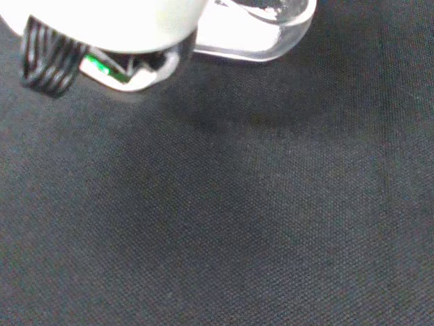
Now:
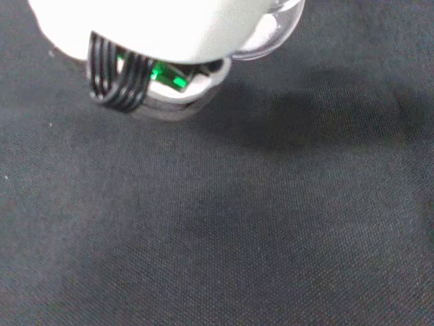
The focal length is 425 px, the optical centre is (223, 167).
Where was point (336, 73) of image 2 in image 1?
out of view
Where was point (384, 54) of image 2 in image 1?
out of view
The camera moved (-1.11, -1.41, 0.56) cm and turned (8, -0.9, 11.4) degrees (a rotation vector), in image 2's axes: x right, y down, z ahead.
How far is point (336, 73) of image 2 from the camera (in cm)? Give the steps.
Match in image 1: out of view, so can't triangulate
Depth ~ 15.7 cm
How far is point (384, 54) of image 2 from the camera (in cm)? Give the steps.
Match in image 1: out of view, so can't triangulate
Depth ~ 16.0 cm
